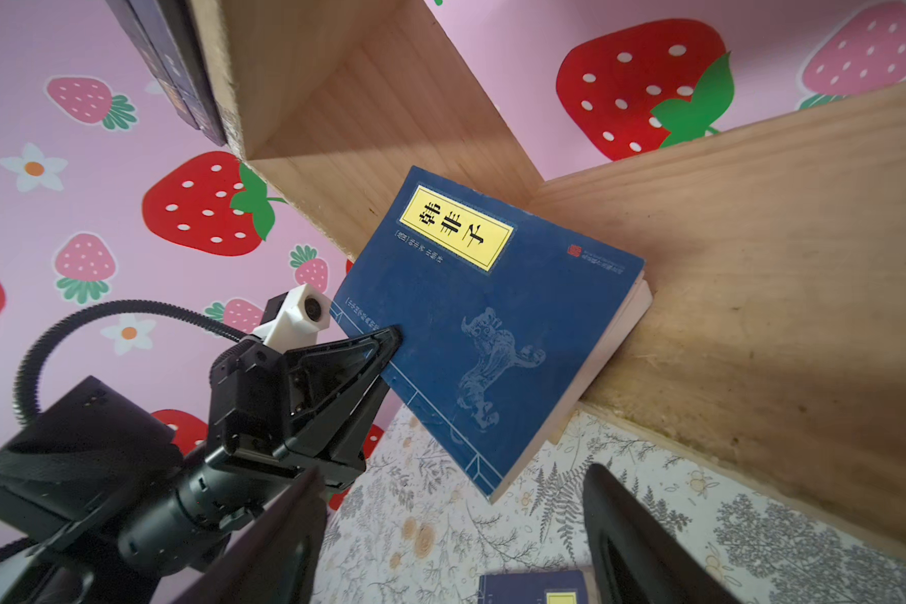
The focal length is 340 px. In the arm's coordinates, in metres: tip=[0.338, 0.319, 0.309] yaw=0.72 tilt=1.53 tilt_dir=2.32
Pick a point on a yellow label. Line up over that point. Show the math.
Yellow label: at (445, 220)
Spot straight below the gripper: (586, 594)
Gap right in the image ≈ 0.006 m, ignoring height (the point only appears left of the landing spot because of the viewpoint)
Gap up in the image ≈ 0.170 m
Image right, in the arm's axes = (cos(yaw), sin(yaw)) = (cos(0.72), sin(0.72)) = (0.752, 0.659)
Image up, in the arm's axes = (-sin(yaw), cos(yaw)) = (-0.659, 0.752)
Move = gap right × image right + gap up × image up = 0.006 × (0.752, 0.659) + 0.170 × (-0.659, 0.752) = (-0.108, 0.132) m
Goal = tip + move = (0.338, 0.319) + (-0.108, 0.132) = (0.230, 0.451) m
Distance to move = √((-0.108)² + 0.132²) = 0.171 m
Lined up already (within 0.02 m)? 0.171 ≥ 0.02, so no
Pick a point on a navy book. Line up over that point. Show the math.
Navy book: at (512, 301)
Spot straight below the gripper: (586, 594)
Gap right in the image ≈ 0.022 m, ignoring height (the point only appears left of the landing spot because of the viewpoint)
Gap up in the image ≈ 0.104 m
Image right, in the arm's axes = (cos(yaw), sin(yaw)) = (cos(0.72), sin(0.72)) = (0.752, 0.659)
Image up, in the arm's axes = (-sin(yaw), cos(yaw)) = (-0.659, 0.752)
Move = gap right × image right + gap up × image up = 0.022 × (0.752, 0.659) + 0.104 × (-0.659, 0.752) = (-0.052, 0.093) m
Goal = tip + move = (0.338, 0.319) + (-0.052, 0.093) = (0.286, 0.412) m
Distance to move = √((-0.052)² + 0.093²) = 0.107 m
Lined up already (within 0.02 m)? 0.107 ≥ 0.02, so no
